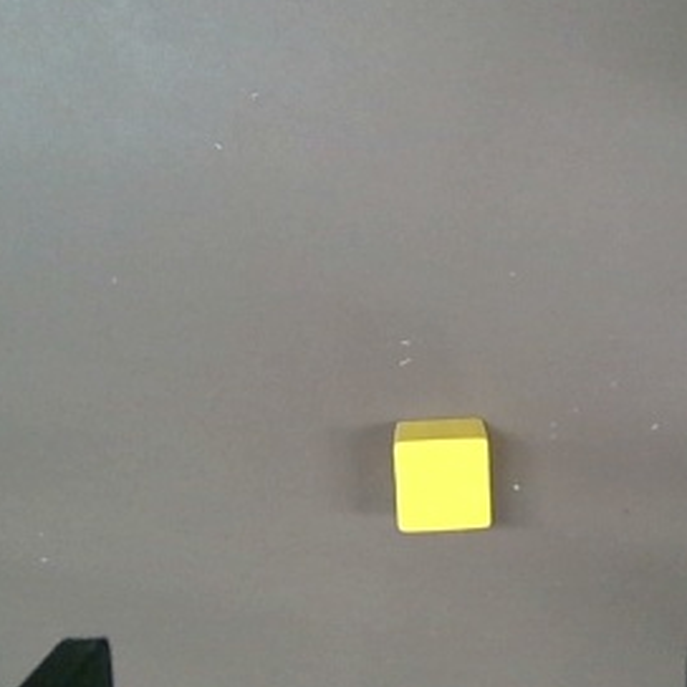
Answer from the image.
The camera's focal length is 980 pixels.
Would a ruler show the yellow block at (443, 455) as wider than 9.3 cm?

no

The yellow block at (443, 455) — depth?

about 519 mm

